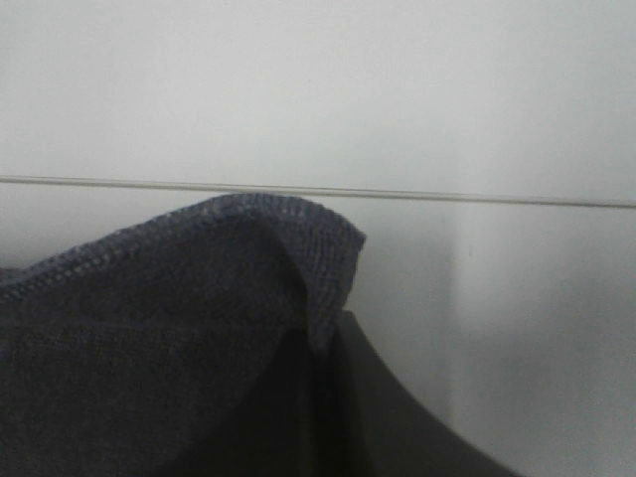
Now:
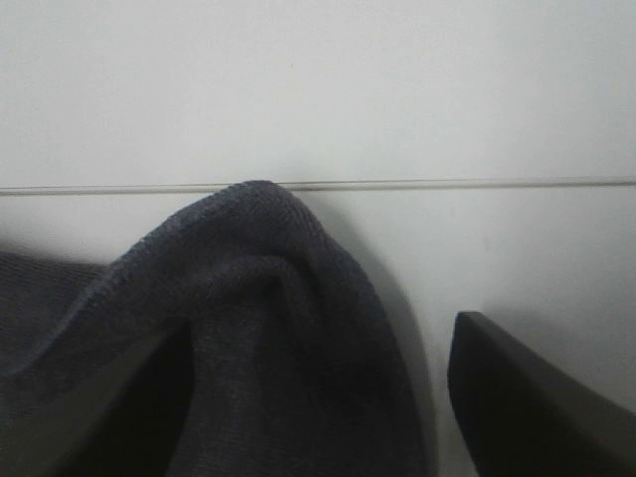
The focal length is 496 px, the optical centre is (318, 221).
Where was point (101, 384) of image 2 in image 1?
on the gripper
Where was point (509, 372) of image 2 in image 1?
on the gripper
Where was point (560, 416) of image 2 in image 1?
on the gripper
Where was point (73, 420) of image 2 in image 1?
on the gripper
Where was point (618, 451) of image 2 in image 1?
on the gripper
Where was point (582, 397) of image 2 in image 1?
on the gripper
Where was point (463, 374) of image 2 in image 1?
on the gripper
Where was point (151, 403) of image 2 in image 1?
on the gripper
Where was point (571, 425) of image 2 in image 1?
on the gripper
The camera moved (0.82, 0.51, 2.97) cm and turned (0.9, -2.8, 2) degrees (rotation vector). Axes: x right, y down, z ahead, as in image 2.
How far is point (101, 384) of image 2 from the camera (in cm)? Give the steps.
Match in image 1: it moves with the camera, so can't triangulate
Estimated depth ≈ 8.6 cm
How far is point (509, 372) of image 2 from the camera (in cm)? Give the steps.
Match in image 1: it moves with the camera, so can't triangulate
Estimated depth ≈ 9.0 cm
